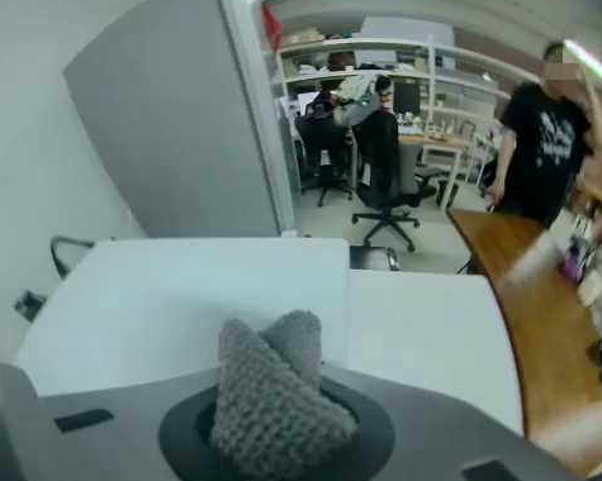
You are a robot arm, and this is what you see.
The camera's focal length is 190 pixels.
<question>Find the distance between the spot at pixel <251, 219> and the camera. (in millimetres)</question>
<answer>593 mm</answer>
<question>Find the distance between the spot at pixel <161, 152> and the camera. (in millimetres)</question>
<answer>434 mm</answer>
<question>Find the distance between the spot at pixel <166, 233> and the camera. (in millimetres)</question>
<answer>620 mm</answer>
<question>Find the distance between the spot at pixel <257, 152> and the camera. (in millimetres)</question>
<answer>461 mm</answer>
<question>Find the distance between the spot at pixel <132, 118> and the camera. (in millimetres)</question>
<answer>359 mm</answer>
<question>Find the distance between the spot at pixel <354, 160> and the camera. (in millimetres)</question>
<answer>2325 mm</answer>
